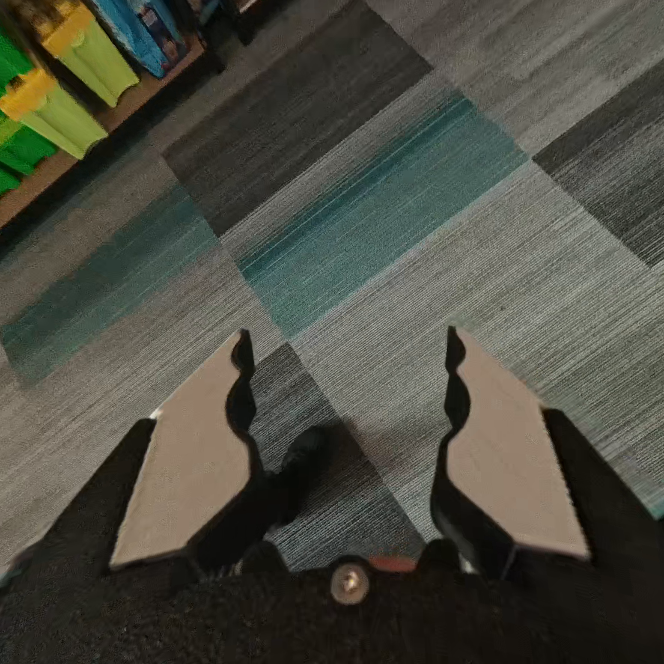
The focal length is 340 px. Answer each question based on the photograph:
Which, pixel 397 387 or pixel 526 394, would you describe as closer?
pixel 526 394

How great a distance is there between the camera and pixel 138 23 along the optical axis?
1229mm

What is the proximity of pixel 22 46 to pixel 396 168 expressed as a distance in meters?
1.155

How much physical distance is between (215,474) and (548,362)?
1.023 meters

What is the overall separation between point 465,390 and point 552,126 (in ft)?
4.267

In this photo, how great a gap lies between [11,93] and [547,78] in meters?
1.601

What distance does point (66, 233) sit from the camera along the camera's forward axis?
56.84 inches

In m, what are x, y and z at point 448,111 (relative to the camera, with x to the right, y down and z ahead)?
(0.379, -0.695, 1.155)

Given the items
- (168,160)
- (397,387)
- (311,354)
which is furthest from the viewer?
(168,160)

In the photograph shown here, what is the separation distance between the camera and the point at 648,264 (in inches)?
35.01

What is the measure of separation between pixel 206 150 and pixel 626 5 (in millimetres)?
1416

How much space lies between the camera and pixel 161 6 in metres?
1.238

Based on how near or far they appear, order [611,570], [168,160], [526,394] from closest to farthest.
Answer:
1. [611,570]
2. [526,394]
3. [168,160]

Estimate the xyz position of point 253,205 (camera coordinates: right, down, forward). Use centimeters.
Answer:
(-26.3, -42.1, 125.5)

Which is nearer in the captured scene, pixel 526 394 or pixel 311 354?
pixel 526 394

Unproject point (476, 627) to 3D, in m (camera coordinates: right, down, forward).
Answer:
(0.020, 0.040, 0.042)

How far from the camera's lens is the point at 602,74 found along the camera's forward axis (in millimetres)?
1056

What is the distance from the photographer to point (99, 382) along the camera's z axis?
1.243m

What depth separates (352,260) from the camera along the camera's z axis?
1.110 m

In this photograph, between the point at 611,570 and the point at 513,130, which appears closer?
the point at 611,570

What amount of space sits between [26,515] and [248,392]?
1615 millimetres

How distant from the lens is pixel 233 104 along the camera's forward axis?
1.384m

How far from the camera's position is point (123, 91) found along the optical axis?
1.399 m
